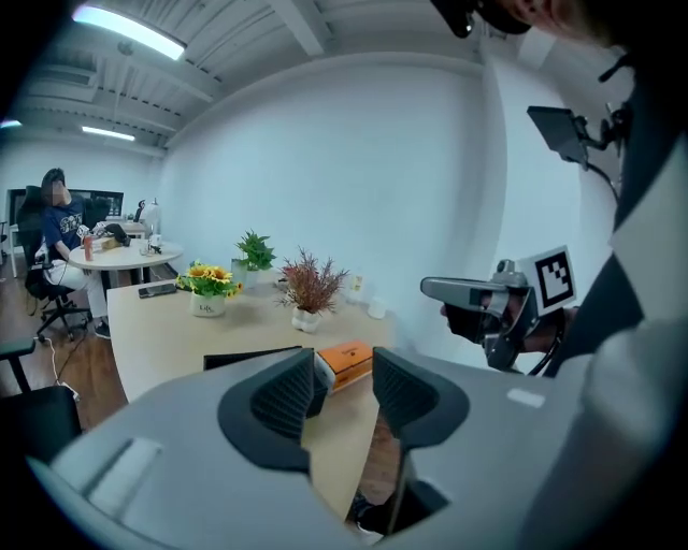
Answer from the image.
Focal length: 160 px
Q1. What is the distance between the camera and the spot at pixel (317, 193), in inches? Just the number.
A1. 38.6

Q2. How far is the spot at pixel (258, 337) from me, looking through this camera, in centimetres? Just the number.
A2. 46.6

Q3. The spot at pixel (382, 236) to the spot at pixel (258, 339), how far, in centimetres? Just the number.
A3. 78.0

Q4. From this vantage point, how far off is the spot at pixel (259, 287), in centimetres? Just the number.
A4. 84.4

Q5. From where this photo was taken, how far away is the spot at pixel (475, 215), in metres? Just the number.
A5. 0.726

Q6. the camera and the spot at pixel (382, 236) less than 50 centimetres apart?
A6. No

